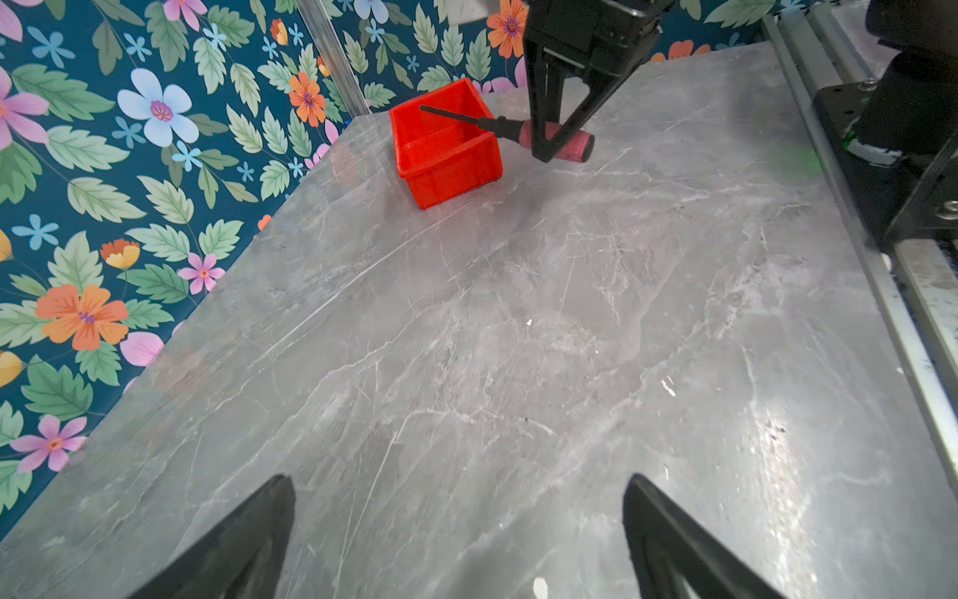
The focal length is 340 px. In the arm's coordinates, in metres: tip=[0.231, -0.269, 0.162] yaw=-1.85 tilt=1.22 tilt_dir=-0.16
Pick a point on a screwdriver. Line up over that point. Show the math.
Screwdriver: pixel (572, 148)
Spot straight below the gripper: (546, 557)
Gap right in the image ≈ 0.071 m
Gap up in the image ≈ 0.227 m
Image right, in the arm's axes = (cos(yaw), sin(yaw)) = (cos(-1.85), sin(-1.85)) = (-0.276, -0.961)
Image up, in the arm's axes = (-sin(yaw), cos(yaw)) = (0.961, -0.276)
Move = gap right × image right + gap up × image up = 0.071 × (-0.276, -0.961) + 0.227 × (0.961, -0.276) = (0.199, -0.131) m
Target = tip + move = (0.231, -0.269) + (0.199, -0.131) = (0.430, -0.400) m
Length of the move = √(0.199² + (-0.131)²) = 0.238 m
Lined up to begin with (within 0.02 m)? 0.238 ≥ 0.02, so no
